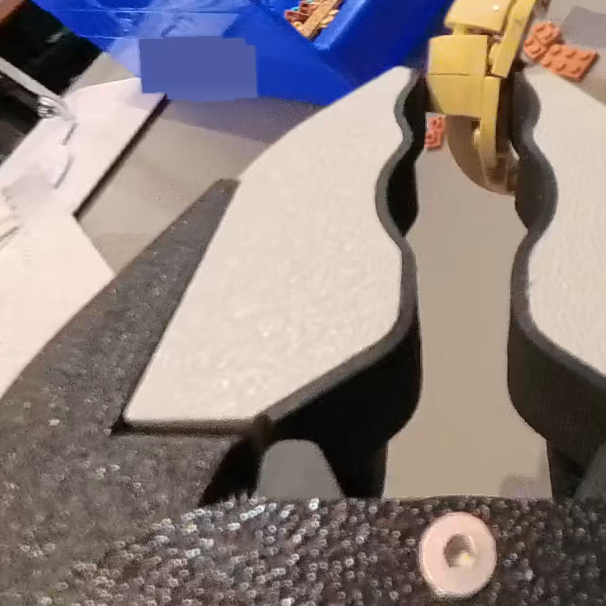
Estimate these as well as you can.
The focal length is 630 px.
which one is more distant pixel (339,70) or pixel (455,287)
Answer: pixel (339,70)
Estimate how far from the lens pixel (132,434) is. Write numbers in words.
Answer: seventy-three millimetres
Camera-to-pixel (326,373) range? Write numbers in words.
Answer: seventy-three millimetres
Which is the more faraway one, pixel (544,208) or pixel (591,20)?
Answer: pixel (591,20)
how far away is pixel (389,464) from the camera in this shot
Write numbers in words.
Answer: two hundred fourteen millimetres
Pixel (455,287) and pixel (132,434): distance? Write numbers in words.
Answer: one hundred seventy millimetres
